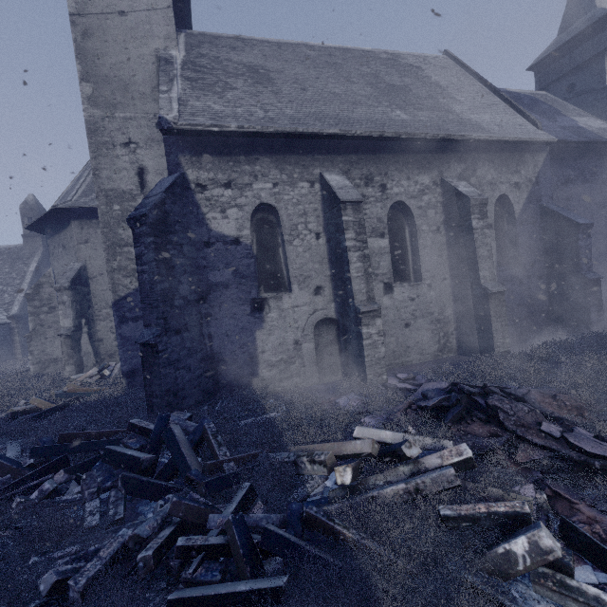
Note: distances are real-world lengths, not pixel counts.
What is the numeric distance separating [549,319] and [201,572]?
44.8 ft

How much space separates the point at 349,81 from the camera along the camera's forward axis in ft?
37.4

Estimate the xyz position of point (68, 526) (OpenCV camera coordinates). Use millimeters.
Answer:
(-3014, 2868, 3896)

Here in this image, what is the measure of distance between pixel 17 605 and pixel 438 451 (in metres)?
4.90

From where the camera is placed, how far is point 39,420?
8062mm

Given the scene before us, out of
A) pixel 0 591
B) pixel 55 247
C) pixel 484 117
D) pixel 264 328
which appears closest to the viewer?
pixel 0 591

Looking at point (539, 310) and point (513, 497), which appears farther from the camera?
point (539, 310)

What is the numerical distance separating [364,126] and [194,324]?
7.76 m

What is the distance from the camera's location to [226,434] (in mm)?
5535

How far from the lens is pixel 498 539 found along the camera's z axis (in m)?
3.08

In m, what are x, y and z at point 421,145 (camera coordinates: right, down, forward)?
(3.85, -5.15, 9.91)

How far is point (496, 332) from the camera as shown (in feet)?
29.9

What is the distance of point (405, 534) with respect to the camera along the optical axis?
3049 millimetres

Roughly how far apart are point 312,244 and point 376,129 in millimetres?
3988

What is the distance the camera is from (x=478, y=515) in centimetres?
313

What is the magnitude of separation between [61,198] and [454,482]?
18.6 meters

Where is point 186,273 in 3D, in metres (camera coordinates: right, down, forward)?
(-2.96, -0.75, 7.67)

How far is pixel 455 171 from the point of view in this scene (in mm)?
10297

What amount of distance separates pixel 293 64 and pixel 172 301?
10288 millimetres

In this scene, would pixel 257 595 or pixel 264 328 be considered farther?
pixel 264 328

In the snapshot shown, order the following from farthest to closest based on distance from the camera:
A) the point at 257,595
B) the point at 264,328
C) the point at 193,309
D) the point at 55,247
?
the point at 55,247 > the point at 264,328 > the point at 193,309 > the point at 257,595

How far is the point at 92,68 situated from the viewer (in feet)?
31.0

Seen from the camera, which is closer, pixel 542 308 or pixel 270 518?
pixel 270 518
